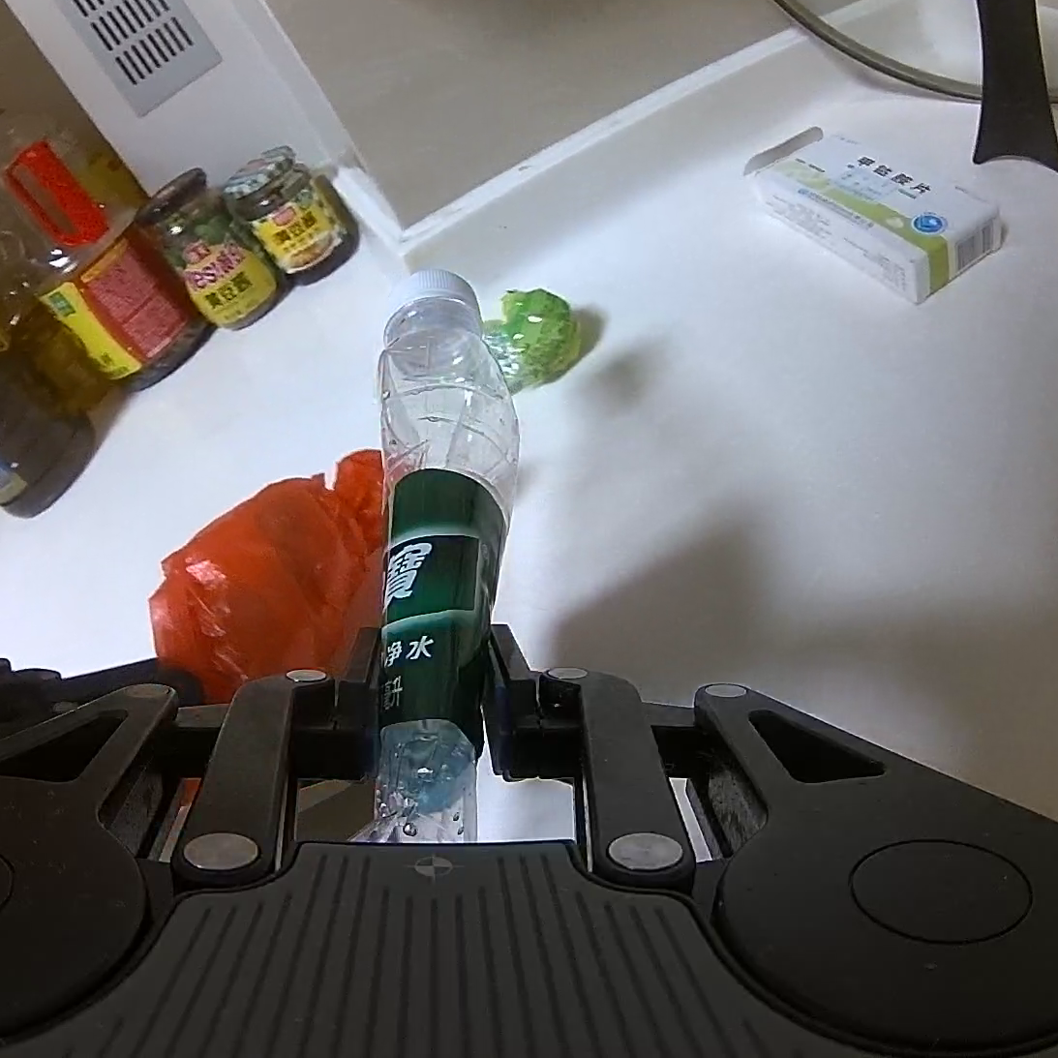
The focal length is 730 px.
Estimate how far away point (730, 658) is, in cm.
21.7
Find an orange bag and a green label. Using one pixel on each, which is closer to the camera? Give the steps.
Orange bag: at (275, 588), depth ≈ 24.0 cm
Green label: at (446, 523), depth ≈ 13.1 cm
Compare the depths: 13.1 < 24.0
Answer: green label
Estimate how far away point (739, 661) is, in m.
0.21
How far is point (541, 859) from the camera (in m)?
0.06
